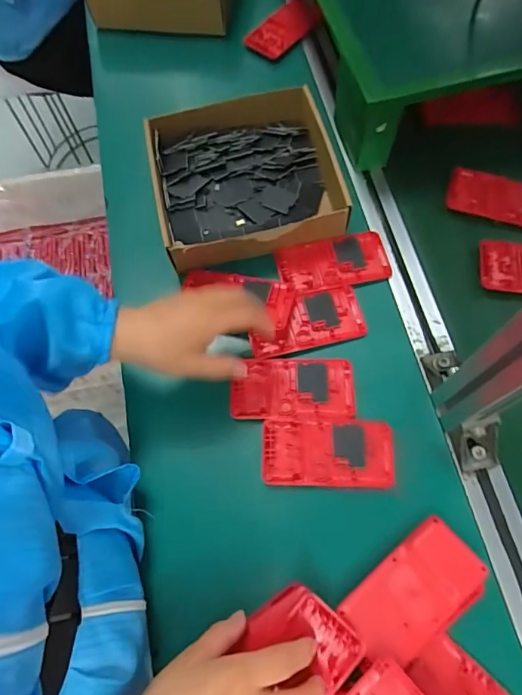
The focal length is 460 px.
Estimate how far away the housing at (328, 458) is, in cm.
42.6
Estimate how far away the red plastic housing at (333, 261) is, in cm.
50.3
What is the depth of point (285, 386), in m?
0.447
